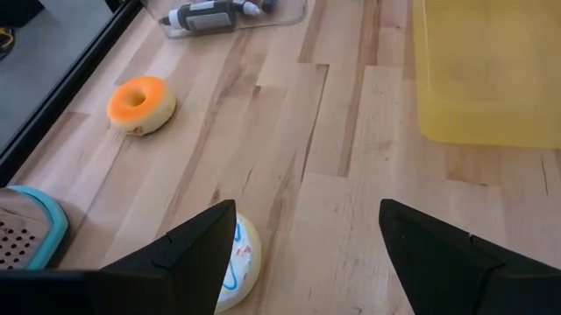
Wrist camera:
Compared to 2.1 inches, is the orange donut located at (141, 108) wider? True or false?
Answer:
true
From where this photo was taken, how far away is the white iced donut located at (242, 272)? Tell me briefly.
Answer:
I'd say 8.7 inches.
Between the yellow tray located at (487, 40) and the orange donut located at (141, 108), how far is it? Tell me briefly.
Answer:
About 16.5 inches.
